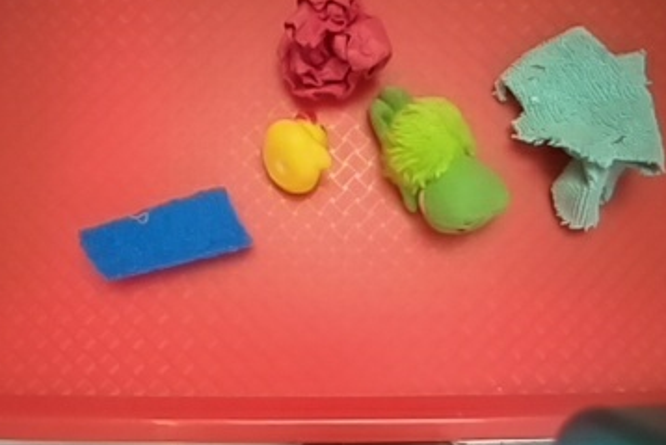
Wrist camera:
If this photo were rotated a quarter turn anticlockwise, which part would the green plush toy @ x=436, y=166 end up in, bottom or top? Answer: top
Dragging a cursor across the photo from the left edge to the right edge, which would it pass first, the dark red fabric rosette @ x=330, y=40 or the green plush toy @ x=436, y=166? Answer: the dark red fabric rosette
If you extend the line from the yellow duck @ x=296, y=155 through the blue sponge block @ x=164, y=235 beyond the blue sponge block @ x=164, y=235, does it keep heading left or right horizontally? Answer: left
If I want to set a napkin beside the yellow duck @ x=296, y=155 on the side away from the blue sponge block @ x=164, y=235, which side of the yellow duck @ x=296, y=155 is that in the image, right or left? Answer: right
